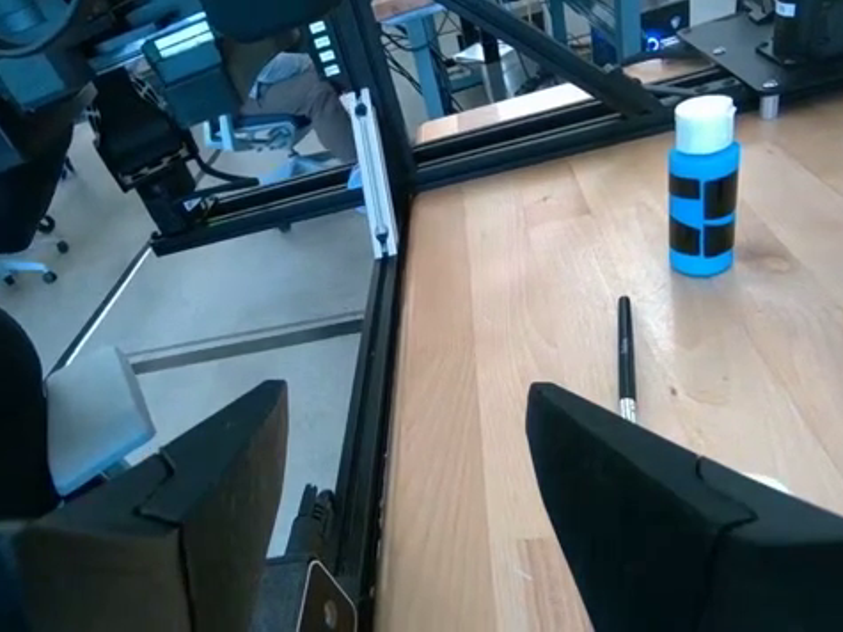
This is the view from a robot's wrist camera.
<question>How far does the small blue bottle lie from the point of view of this shot (centimeters)?</question>
<answer>30.0</answer>
<question>Can u tell how long the small blue bottle is
(Unit: centimeters)</question>
<answer>10.1</answer>
